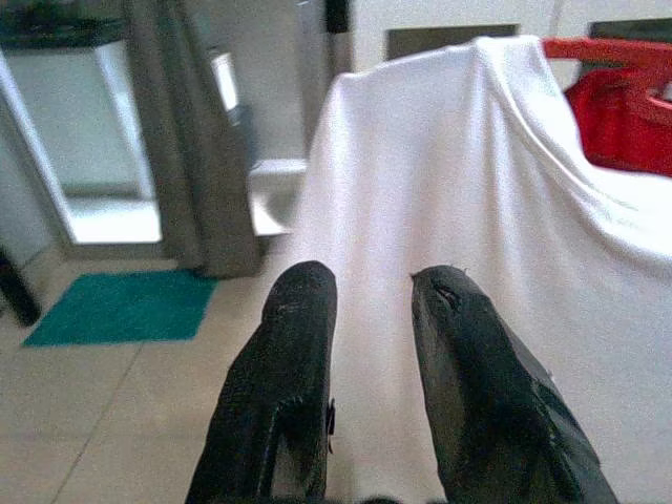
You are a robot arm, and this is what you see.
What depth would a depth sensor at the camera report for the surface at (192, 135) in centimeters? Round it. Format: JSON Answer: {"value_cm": 107}
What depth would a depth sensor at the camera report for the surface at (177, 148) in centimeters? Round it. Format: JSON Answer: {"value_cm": 108}
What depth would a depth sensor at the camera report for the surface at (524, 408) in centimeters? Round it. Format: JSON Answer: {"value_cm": 6}
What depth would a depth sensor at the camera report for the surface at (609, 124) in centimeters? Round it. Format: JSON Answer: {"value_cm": 41}
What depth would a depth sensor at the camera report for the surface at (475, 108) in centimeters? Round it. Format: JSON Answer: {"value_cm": 27}
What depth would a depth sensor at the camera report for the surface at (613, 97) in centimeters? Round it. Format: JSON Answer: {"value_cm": 40}
